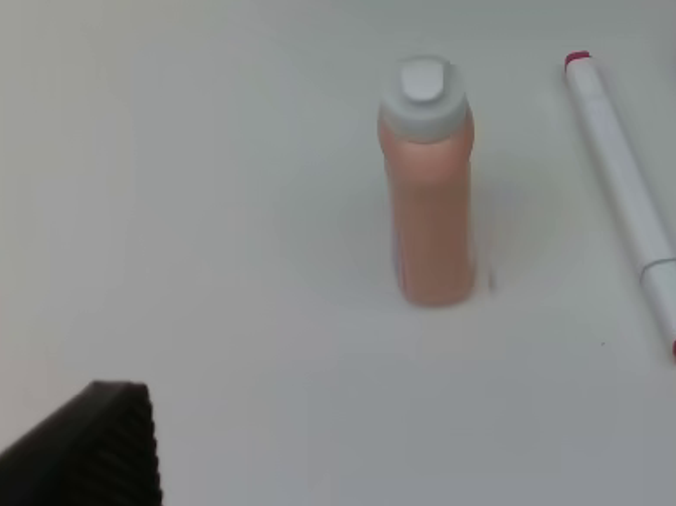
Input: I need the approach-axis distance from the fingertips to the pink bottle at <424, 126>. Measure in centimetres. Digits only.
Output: 22
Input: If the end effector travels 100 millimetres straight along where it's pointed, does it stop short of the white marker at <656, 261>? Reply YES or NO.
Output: YES
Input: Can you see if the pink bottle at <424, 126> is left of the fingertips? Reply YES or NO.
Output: YES
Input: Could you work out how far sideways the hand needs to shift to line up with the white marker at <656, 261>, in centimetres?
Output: 8 to the right
